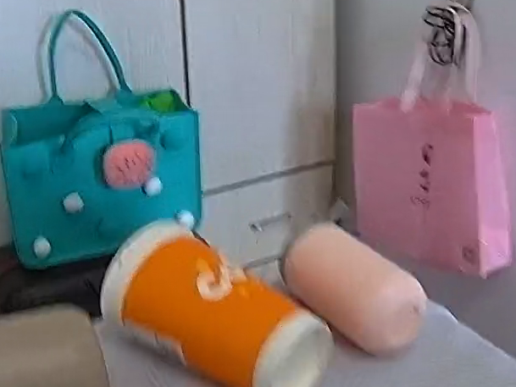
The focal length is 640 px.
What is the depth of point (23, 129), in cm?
87.1
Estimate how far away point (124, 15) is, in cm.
99.1
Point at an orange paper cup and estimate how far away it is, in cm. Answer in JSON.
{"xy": [172, 288], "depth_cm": 39.2}
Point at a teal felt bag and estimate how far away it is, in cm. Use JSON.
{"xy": [97, 169], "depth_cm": 85.9}
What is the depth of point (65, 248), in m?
0.90
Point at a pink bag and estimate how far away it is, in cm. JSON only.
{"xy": [431, 192], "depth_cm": 101.6}
